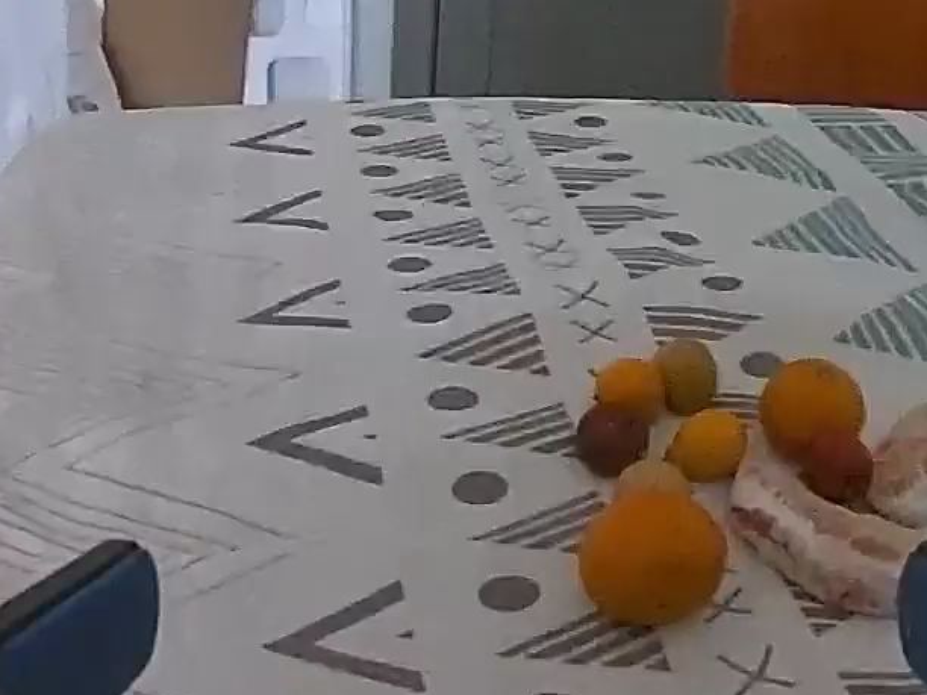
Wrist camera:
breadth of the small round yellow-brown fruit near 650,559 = 43 mm
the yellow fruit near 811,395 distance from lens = 387 mm
